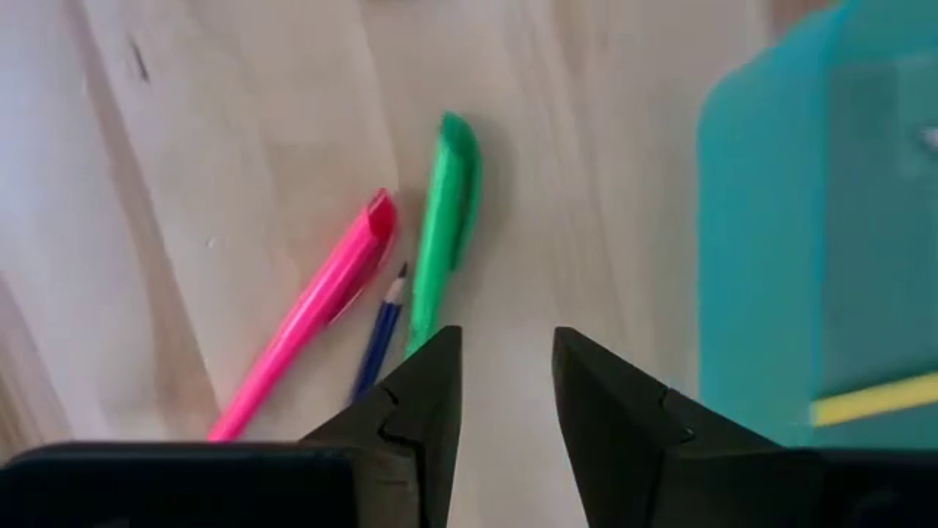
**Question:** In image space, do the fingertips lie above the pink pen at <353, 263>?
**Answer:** no

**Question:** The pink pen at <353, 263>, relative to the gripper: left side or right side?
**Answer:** left

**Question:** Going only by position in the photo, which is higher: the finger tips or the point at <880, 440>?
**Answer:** the finger tips

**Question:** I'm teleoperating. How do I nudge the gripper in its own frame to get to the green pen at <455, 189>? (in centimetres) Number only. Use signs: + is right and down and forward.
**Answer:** -1.6, -2.5, 6.4

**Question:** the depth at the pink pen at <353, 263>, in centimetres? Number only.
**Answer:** 16.4

